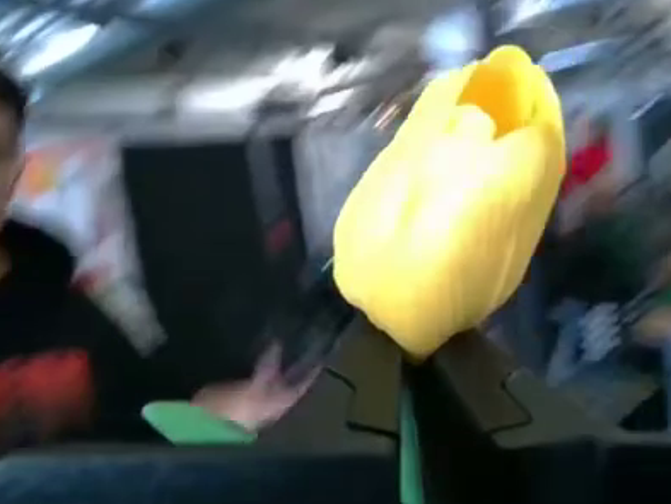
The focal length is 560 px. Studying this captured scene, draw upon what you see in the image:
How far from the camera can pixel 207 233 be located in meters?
2.810

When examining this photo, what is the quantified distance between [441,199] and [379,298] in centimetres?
1.8

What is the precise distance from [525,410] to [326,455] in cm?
3.7

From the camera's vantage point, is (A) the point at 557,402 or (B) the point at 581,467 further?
(A) the point at 557,402

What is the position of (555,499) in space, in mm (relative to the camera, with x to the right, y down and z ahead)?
(18, 20, 45)

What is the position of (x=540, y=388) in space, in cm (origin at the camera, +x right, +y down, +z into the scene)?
(2.5, 1.7, 6.9)

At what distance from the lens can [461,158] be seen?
0.279 ft

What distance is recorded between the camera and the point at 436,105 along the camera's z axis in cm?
9.1

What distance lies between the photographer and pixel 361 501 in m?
0.035

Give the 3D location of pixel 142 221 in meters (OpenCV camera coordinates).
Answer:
(-0.916, -0.148, 2.634)

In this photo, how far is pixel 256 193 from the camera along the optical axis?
297.6cm

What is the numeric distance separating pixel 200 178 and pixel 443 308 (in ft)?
9.283

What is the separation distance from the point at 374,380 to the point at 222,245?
284.5 cm

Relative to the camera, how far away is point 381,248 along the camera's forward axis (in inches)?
3.43

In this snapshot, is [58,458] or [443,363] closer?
[58,458]

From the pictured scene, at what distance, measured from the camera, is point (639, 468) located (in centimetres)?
3.5

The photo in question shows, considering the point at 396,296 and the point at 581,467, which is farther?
the point at 396,296

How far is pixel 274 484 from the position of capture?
35 millimetres

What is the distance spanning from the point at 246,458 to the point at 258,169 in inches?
118.89

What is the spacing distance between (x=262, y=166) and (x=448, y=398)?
2.998 meters

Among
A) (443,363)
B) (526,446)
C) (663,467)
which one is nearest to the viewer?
(663,467)

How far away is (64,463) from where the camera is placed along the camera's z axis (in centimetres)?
3.5

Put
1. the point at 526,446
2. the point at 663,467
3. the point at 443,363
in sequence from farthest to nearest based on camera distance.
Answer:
the point at 443,363, the point at 526,446, the point at 663,467
